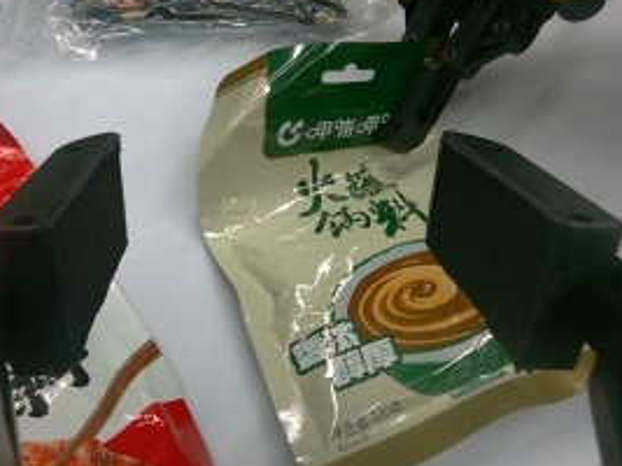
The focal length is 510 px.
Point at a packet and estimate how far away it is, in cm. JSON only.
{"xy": [390, 371], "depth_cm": 16.3}
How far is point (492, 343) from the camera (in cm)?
16.7
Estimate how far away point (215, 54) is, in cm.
29.5
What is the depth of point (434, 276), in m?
0.184
